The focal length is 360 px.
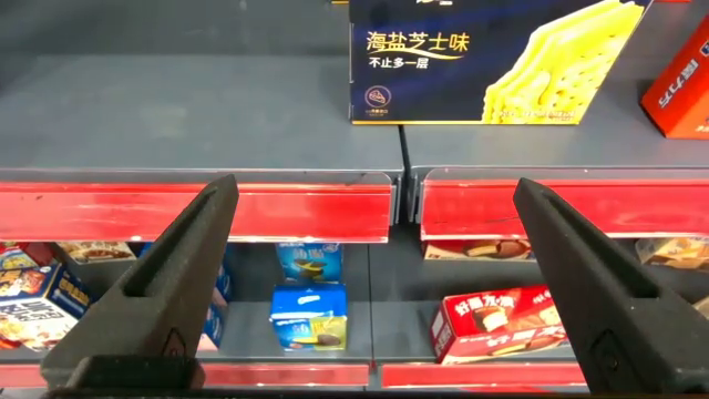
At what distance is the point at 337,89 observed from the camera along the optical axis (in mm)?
287

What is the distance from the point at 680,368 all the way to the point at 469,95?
200 millimetres

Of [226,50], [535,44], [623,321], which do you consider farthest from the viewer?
[226,50]

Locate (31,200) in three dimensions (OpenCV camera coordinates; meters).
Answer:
(-0.202, 0.001, 0.225)

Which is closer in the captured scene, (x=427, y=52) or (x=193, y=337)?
(x=193, y=337)

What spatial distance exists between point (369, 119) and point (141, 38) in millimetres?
248

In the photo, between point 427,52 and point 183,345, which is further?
point 427,52

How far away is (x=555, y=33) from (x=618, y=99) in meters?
0.115

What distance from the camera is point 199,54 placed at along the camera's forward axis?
0.319m

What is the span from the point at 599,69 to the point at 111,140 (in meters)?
0.320

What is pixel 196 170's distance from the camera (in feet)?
0.745

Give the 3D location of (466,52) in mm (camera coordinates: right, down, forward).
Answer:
(68, -86, 214)

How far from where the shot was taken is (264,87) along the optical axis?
0.945 feet

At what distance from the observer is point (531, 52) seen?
0.213 meters

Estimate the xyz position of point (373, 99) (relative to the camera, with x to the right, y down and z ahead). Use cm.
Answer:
(1.4, -6.6, 24.0)

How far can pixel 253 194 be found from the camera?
0.226 metres

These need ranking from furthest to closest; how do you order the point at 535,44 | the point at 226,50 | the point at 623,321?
the point at 226,50
the point at 535,44
the point at 623,321

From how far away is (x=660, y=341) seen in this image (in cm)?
6.8

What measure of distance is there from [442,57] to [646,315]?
0.592 ft

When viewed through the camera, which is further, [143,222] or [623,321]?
[143,222]

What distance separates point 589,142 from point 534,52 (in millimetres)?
77

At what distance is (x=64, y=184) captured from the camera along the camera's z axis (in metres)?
0.226

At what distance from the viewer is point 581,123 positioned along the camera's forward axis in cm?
25.6
